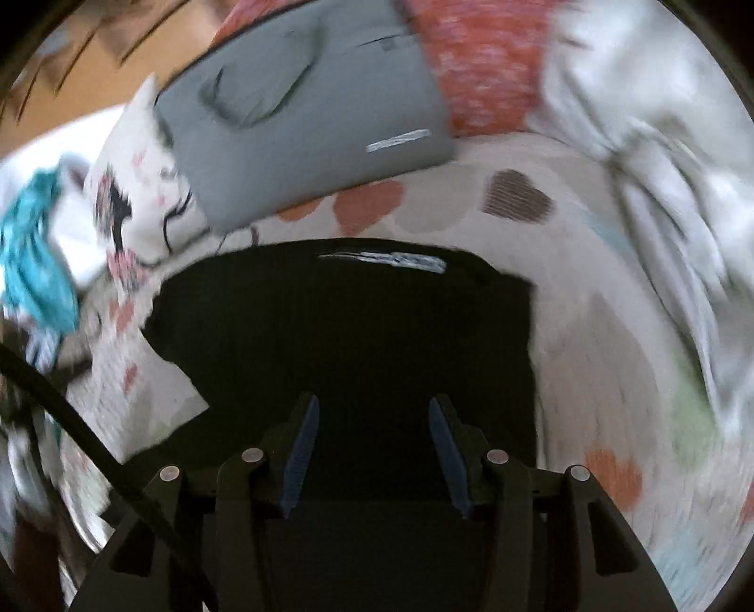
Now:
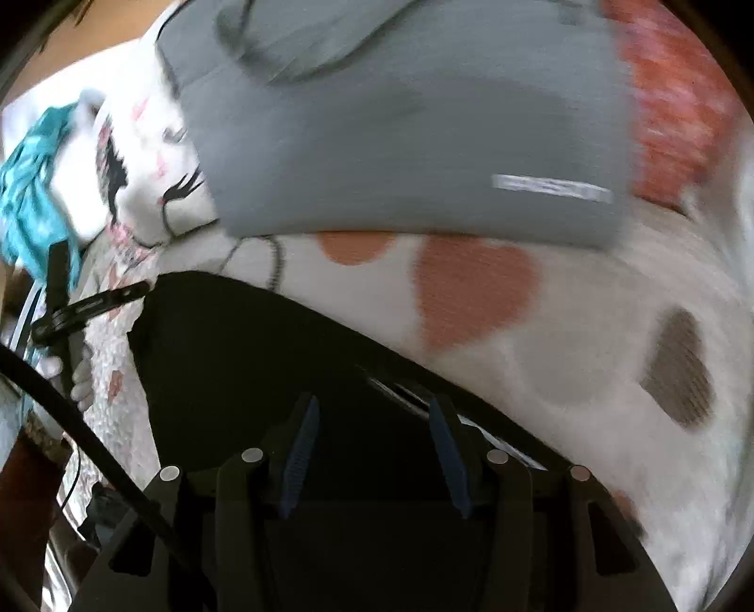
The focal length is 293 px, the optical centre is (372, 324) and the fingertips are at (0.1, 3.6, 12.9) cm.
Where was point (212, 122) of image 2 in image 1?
[199, 158]
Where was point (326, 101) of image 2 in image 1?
[270, 134]
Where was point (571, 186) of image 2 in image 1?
[407, 135]
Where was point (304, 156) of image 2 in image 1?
[262, 168]
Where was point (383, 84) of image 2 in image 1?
[299, 117]
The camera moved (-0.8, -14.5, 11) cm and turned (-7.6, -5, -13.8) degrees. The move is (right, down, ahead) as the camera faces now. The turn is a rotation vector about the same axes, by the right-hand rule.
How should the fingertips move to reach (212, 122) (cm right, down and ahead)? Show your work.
In image 1: (199, 158)
Lens distortion: too large to triangulate
Estimated depth: about 18.4 cm
Right of the camera: about -14.4 cm
Down from the camera: about -18.2 cm
Offset = (right, down, depth) - fingertips = (-14.4, -18.2, 18.4) - (0.1, 3.6, 12.9) = (-14.5, -21.8, 5.5) cm
Between the fingers? no
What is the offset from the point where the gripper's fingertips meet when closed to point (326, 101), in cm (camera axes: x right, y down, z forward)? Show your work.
In image 1: (270, 134)
Lens distortion: too large to triangulate
Estimated depth: about 15.6 cm
Right of the camera: about -3.2 cm
Down from the camera: about -15.4 cm
Offset = (right, down, depth) - fingertips = (-3.2, -15.4, 15.6) - (0.1, 3.6, 12.9) = (-3.3, -19.0, 2.7) cm
Between the fingers? no
